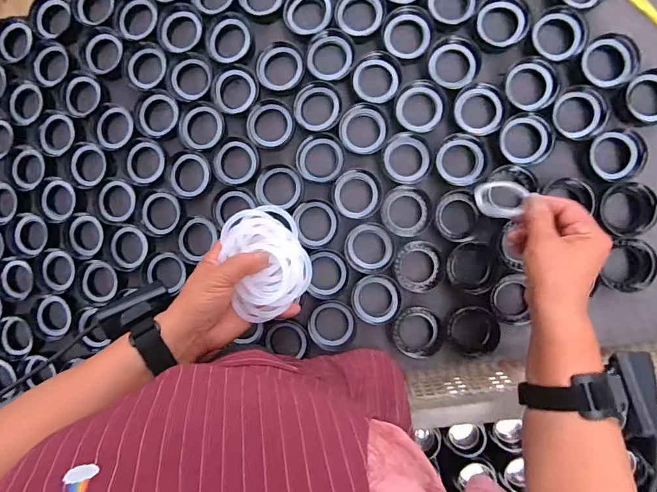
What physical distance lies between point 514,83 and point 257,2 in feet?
1.268

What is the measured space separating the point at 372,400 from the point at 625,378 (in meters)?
0.244

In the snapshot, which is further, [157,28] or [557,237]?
[157,28]

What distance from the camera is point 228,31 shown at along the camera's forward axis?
1.956 feet

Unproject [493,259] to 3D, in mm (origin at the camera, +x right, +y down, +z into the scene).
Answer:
(226, 19, 585)

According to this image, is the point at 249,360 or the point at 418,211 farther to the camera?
the point at 418,211

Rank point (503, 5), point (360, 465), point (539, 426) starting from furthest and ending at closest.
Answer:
point (503, 5)
point (539, 426)
point (360, 465)

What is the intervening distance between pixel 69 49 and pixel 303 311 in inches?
21.23

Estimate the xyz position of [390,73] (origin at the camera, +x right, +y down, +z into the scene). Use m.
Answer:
(0.083, -0.238, 0.574)

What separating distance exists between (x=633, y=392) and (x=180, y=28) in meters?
0.708

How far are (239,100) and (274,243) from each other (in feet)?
1.007

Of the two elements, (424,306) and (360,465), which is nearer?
(360,465)

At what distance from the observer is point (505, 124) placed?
562 millimetres

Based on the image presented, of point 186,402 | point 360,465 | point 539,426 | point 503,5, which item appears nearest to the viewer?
point 360,465

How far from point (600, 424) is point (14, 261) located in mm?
783

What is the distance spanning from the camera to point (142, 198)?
1.962ft

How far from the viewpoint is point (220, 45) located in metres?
0.606

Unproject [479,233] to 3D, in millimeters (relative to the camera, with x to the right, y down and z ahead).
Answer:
(207, -18, 587)

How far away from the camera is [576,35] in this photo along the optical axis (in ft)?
1.859

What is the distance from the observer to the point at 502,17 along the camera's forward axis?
0.574 meters

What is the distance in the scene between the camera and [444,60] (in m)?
0.590

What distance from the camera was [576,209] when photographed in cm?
42.3

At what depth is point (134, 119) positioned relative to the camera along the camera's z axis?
0.588 metres
